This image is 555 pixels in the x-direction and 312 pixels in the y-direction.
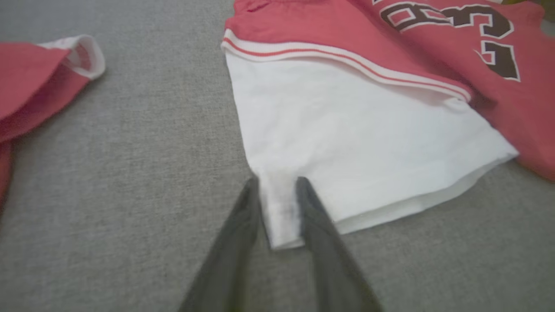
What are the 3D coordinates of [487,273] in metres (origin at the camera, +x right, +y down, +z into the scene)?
(0.105, 0.055, 0.100)

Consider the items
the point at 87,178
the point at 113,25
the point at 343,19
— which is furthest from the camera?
the point at 343,19

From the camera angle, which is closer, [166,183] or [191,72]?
[166,183]

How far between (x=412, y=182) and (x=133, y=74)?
16.2 cm

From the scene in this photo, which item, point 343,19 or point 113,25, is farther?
point 343,19

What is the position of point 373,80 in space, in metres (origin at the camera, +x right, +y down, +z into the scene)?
(0.060, -0.053, 0.132)

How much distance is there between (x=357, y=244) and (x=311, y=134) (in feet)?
0.19

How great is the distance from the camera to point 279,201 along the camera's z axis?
0.310 ft

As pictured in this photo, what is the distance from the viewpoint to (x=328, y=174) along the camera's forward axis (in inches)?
4.07

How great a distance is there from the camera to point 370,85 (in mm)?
130

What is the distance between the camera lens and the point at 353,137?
11.3cm

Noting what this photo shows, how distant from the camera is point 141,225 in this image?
86 mm

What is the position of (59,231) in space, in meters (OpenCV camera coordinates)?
(-0.087, 0.027, 0.080)

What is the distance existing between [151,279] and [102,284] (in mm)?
18

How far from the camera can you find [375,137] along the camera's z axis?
114 mm

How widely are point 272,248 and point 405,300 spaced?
63mm

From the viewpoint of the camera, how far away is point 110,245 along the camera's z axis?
81 millimetres

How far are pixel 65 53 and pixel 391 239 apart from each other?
18.3 centimetres

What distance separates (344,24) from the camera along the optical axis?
16.2cm

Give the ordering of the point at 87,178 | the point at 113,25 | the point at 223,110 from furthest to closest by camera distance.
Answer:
1. the point at 113,25
2. the point at 223,110
3. the point at 87,178

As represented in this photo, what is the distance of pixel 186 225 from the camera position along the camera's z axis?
0.09m

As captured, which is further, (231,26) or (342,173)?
(231,26)

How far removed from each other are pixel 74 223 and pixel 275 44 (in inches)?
5.63
